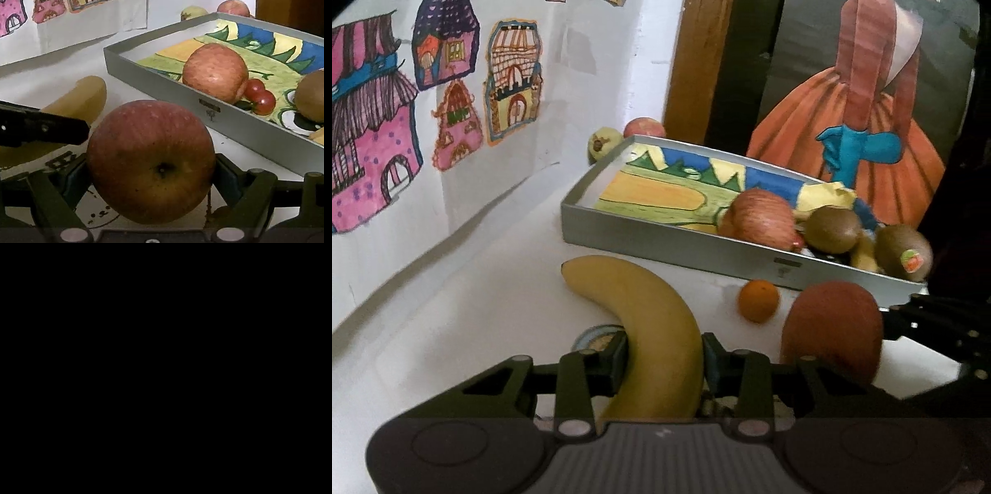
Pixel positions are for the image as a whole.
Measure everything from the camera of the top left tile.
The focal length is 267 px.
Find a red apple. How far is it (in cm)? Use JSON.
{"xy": [151, 162], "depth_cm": 10.7}
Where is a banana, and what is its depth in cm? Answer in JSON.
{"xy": [82, 98], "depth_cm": 20.4}
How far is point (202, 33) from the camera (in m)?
0.465
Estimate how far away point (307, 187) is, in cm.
7.4
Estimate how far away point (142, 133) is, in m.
0.109
